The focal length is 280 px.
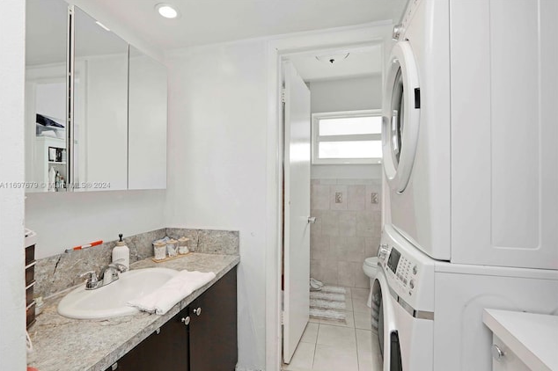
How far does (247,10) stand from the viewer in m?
1.55

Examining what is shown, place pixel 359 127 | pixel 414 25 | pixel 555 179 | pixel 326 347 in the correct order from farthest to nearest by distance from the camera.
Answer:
pixel 359 127, pixel 326 347, pixel 414 25, pixel 555 179

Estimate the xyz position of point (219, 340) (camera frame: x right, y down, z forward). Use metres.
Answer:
(-0.35, 0.91, 1.61)

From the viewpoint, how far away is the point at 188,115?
198cm

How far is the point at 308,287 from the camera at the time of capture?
2.51 m

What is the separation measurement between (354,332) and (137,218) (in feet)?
6.53

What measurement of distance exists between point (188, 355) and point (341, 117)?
9.13 ft

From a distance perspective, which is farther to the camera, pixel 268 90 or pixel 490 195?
pixel 268 90

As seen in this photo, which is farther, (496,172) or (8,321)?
(496,172)

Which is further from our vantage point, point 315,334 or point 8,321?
point 315,334

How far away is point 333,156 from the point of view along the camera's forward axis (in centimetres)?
331

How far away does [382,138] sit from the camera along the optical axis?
142 cm

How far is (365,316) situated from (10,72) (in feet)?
9.59

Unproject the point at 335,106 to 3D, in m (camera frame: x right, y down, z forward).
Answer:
(0.68, -0.94, 3.30)

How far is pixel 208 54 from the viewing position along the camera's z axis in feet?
6.39

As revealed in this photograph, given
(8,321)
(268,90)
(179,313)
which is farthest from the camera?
(268,90)

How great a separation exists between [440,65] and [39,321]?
64.2 inches

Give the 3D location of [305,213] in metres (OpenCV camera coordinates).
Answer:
(0.24, 0.25, 2.45)

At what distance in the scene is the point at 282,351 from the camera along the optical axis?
2012mm

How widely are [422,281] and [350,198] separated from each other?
249 cm

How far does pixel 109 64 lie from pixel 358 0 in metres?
1.33

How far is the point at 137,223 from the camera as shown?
5.96 feet

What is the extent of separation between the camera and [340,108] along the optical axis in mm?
3291
